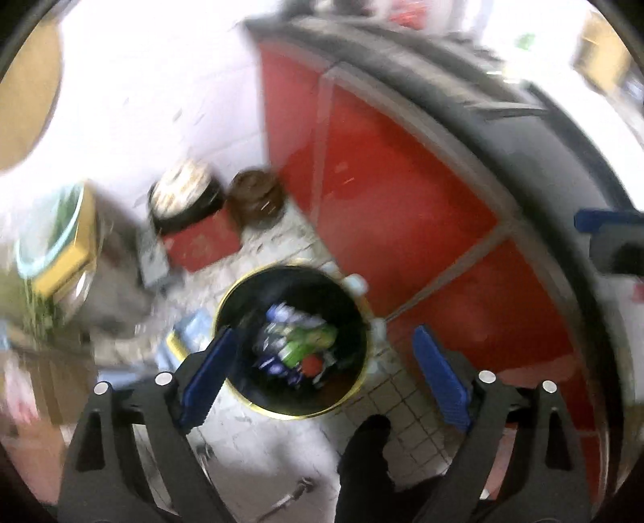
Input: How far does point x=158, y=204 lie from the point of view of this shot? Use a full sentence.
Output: The z-distance from the camera to point x=158, y=204 is 0.634 metres.
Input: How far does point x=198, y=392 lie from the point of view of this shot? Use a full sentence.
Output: The z-distance from the camera to point x=198, y=392 is 0.069 metres.
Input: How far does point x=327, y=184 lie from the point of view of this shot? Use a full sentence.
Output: The z-distance from the camera to point x=327, y=184 is 0.594 metres.
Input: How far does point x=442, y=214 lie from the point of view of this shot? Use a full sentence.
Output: The z-distance from the camera to point x=442, y=214 is 0.320 metres.
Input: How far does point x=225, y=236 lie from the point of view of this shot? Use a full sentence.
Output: The z-distance from the camera to point x=225, y=236 is 0.813 metres.
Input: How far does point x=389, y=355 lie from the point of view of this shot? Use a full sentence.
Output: The z-distance from the camera to point x=389, y=355 is 0.802 metres.
